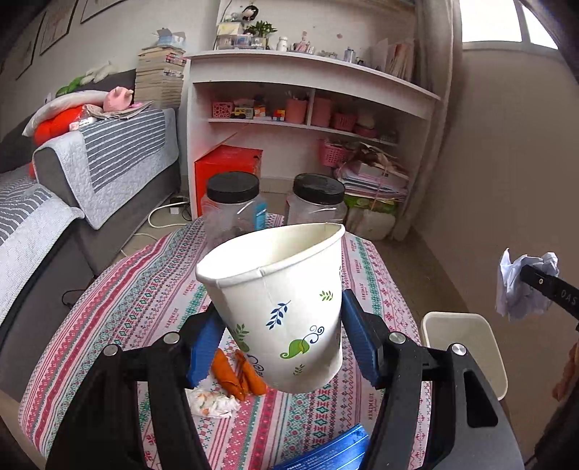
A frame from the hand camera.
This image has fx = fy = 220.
Between pixel (x=259, y=398) and the paper cup located at (x=282, y=307), the one lying at greater depth is pixel (x=259, y=398).
Relative to the camera, pixel (x=218, y=168) sits at a depth of 888 mm.
Looking through the camera, the soiled tissue located at (x=214, y=401) is about 199 mm away.
